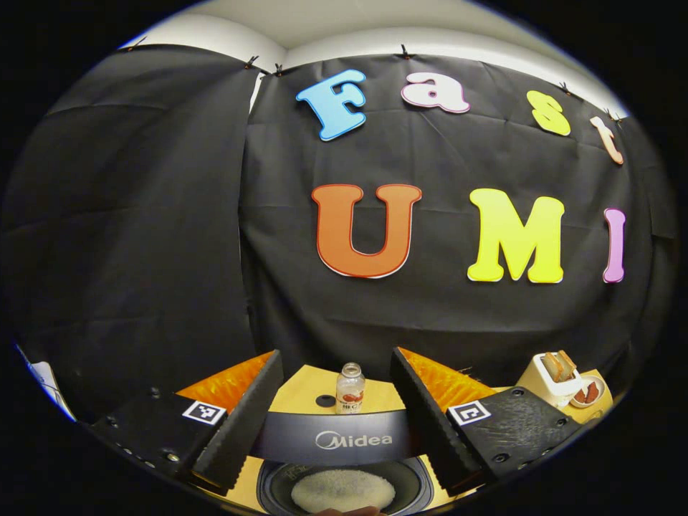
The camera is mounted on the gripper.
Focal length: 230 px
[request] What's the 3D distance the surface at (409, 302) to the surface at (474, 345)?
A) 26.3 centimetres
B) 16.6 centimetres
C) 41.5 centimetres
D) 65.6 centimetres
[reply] A)
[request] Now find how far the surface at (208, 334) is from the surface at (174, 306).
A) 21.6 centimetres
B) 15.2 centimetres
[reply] B)
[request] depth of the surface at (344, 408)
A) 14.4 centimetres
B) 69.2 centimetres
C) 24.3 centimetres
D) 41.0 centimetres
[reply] D)
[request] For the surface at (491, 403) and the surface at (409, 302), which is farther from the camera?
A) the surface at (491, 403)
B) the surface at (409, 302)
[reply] B)
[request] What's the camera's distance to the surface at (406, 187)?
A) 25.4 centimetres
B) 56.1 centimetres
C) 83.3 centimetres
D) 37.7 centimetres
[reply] B)
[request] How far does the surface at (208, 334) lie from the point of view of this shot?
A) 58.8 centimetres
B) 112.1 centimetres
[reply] A)
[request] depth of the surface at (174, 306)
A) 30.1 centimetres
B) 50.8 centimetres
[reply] B)
